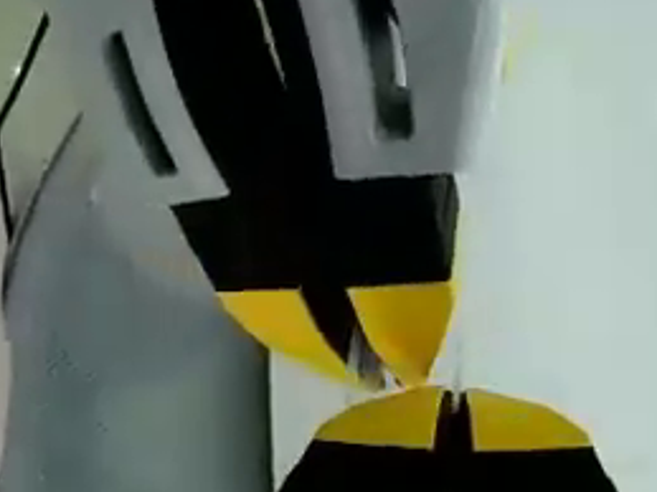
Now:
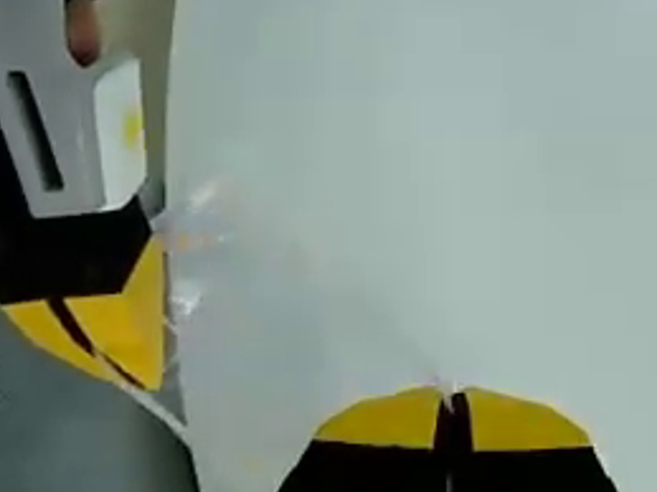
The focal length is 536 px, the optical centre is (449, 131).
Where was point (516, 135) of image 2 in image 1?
[635, 149]
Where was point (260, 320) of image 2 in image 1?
hidden
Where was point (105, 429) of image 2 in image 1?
[178, 398]
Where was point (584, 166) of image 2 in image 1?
out of view
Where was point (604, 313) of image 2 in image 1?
out of view
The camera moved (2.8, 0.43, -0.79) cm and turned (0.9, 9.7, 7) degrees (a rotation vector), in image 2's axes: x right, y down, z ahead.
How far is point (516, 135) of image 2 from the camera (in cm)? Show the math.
Match in image 1: (635, 149)
Lens distortion: too large to triangulate
Depth ≈ 50.4 cm
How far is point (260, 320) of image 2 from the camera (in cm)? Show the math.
Match in image 1: hidden, so can't triangulate
Depth ≈ 36.0 cm
